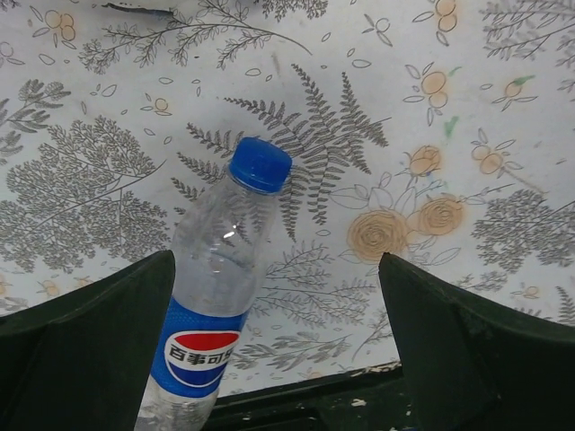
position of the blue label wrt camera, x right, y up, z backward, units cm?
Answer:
[-4.9, -7.3, -20.6]
